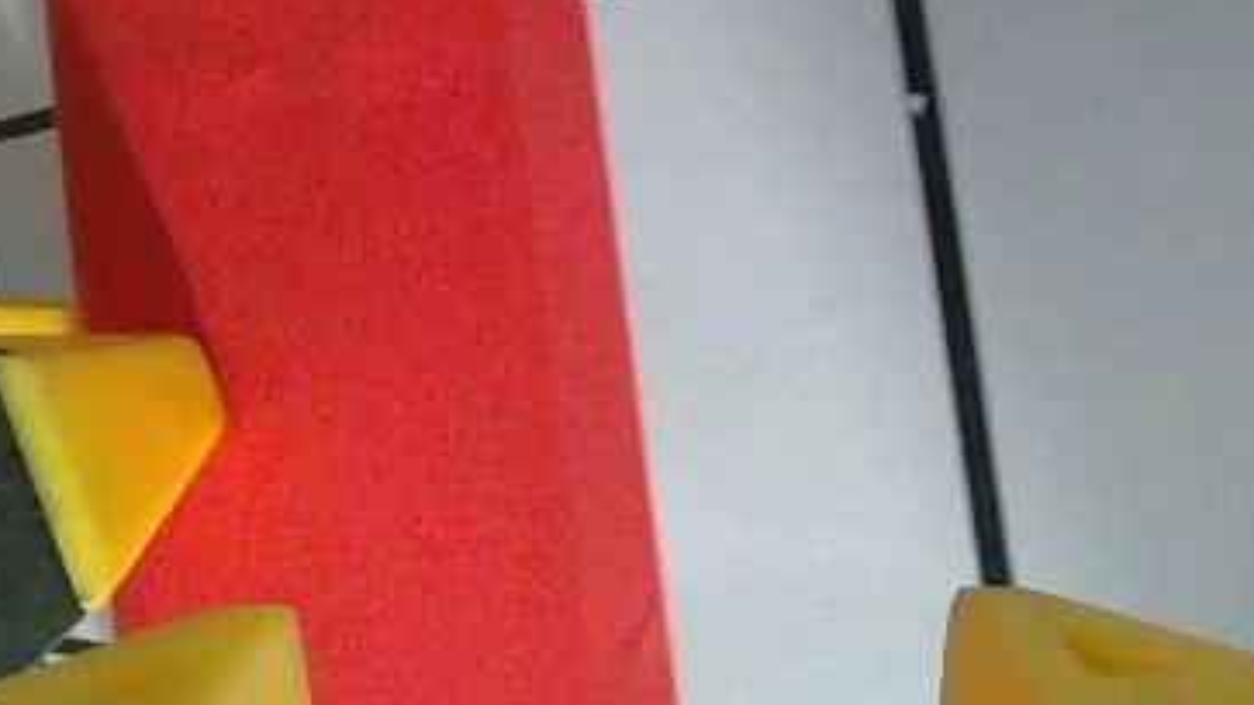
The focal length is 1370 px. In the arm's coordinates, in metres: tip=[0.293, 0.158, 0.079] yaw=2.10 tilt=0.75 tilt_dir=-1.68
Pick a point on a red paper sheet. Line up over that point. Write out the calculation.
Red paper sheet: pixel (329, 133)
Spot straight below the gripper: (992, 453)
Error right in the image ≈ -0.097 m
Error up in the image ≈ 0.035 m
Image right, in the arm's axes = (cos(yaw), sin(yaw)) = (cos(2.10), sin(2.10)) = (-0.505, 0.863)
Image up, in the arm's axes = (-sin(yaw), cos(yaw)) = (-0.863, -0.505)
Move = error right × image right + error up × image up = -0.097 × (-0.505, 0.863) + 0.035 × (-0.863, -0.505) = (0.019, -0.101) m
Target = tip + move = (0.293, 0.158) + (0.019, -0.101) = (0.312, 0.057) m
Length of the move = √(0.019² + (-0.101)²) = 0.103 m
Lined up to begin with (within 0.02 m)? 0.103 ≥ 0.02, so no
